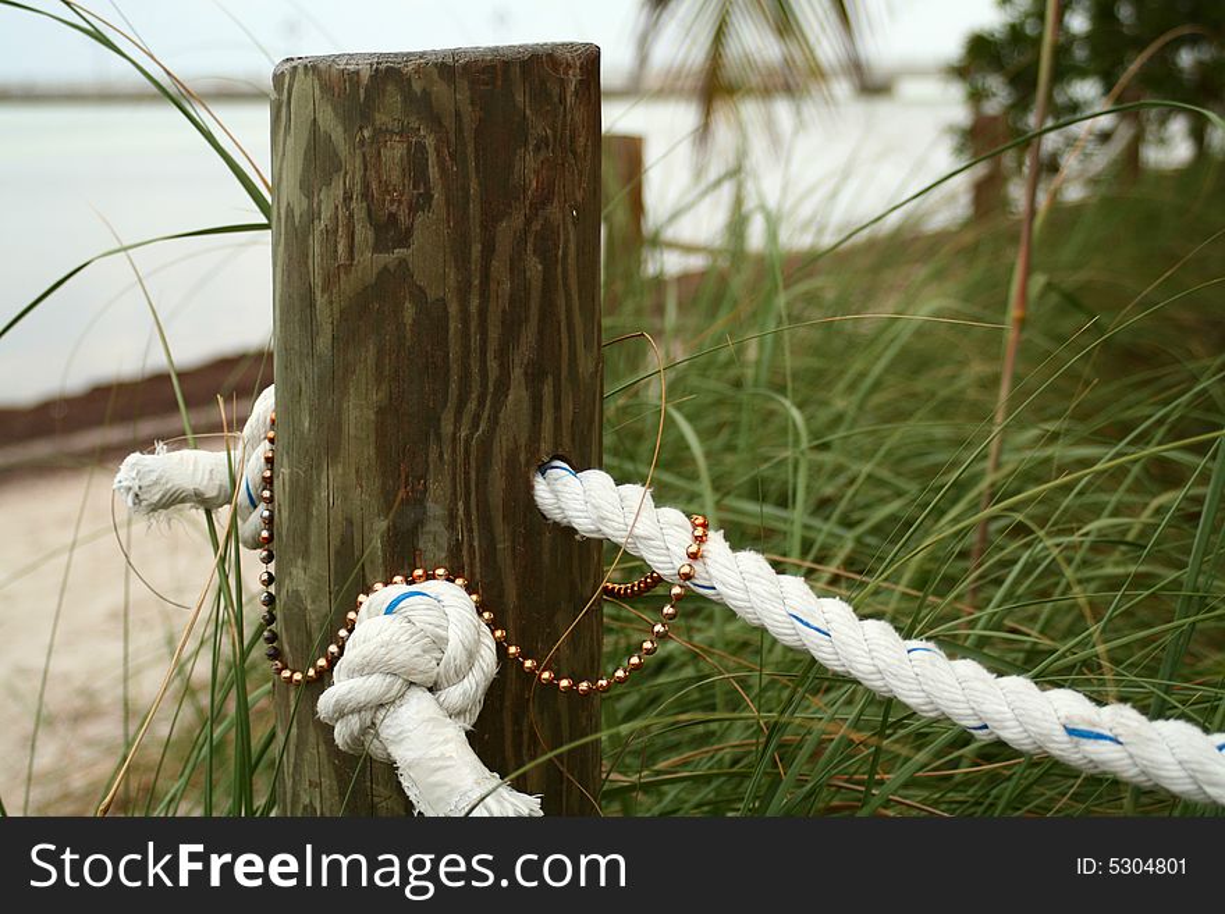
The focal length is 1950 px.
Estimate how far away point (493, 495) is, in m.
0.90
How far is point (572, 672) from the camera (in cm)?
94.7
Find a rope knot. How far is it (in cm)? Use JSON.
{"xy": [409, 658], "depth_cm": 87.3}
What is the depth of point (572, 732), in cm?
95.4
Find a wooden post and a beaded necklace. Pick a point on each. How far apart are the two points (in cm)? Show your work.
Wooden post: at (435, 373), depth ≈ 88.5 cm
Beaded necklace: at (464, 583), depth ≈ 90.6 cm
Difference in the image plane ≈ 9.7 cm
Depth difference = 90.6 - 88.5 = 2.1 cm
Total distance = sqrt(difference in the image plane^2 + depth difference^2) = sqrt(9.7^2 + 2.1^2) = 9.9 cm
